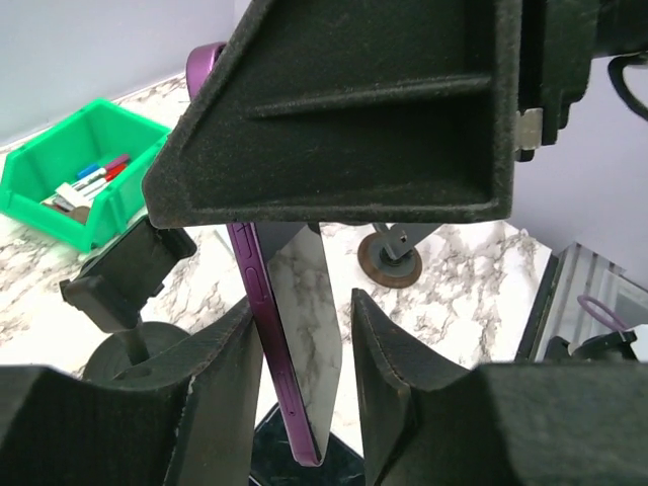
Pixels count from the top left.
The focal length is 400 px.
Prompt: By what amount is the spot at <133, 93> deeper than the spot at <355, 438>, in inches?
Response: 10 inches

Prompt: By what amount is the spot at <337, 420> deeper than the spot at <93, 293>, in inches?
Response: 9 inches

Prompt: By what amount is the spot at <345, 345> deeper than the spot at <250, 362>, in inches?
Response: 14 inches

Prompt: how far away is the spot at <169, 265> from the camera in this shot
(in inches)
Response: 10 inches

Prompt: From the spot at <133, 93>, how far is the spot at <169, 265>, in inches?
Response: 21 inches

